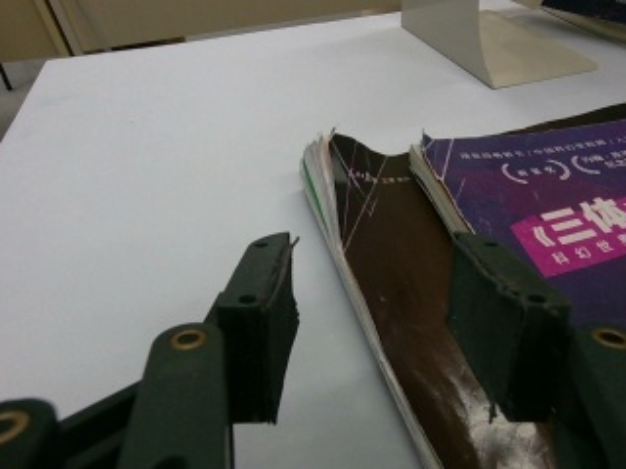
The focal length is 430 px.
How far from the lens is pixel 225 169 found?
0.711ft

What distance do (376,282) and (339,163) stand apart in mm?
55

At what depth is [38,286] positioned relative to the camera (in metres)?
0.168

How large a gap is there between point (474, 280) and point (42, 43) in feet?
5.259

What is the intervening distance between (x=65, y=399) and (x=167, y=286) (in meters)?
0.048

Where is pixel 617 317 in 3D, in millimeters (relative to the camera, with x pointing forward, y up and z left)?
(120, -25, -91)

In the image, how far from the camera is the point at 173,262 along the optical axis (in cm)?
17.1

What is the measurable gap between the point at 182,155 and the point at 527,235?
17.2 centimetres

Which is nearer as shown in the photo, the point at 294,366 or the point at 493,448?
the point at 493,448

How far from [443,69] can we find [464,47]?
0.019 m

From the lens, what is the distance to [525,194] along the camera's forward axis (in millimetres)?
160

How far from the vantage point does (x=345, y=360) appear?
5.24 inches

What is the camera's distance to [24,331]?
6.02 inches

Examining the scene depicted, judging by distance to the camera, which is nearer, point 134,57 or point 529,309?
point 529,309

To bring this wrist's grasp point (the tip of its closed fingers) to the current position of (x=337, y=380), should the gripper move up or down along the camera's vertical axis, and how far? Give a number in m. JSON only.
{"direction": "down", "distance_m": 0.037}

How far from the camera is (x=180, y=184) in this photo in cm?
21.0

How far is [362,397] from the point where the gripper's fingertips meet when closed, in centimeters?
4.2

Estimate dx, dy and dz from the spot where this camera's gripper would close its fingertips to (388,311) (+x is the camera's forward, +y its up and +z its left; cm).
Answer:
(2.2, -1.7, -0.8)

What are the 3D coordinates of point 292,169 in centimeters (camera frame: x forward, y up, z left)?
(21.2, 3.2, 1.0)

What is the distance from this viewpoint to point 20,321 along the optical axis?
15.6 centimetres

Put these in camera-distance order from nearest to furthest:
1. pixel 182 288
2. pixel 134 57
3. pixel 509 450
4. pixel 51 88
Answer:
pixel 509 450 → pixel 182 288 → pixel 51 88 → pixel 134 57

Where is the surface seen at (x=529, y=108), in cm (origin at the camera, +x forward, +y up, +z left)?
(23.8, 7.3, -12.5)

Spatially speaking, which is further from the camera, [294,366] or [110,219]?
[110,219]

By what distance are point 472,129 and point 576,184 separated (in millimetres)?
74

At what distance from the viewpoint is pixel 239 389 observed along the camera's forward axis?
0.250 feet

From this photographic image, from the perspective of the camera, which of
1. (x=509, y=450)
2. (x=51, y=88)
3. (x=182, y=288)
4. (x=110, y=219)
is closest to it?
(x=509, y=450)

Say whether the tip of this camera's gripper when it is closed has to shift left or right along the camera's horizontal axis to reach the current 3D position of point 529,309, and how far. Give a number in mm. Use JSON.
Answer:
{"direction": "right", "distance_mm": 19}
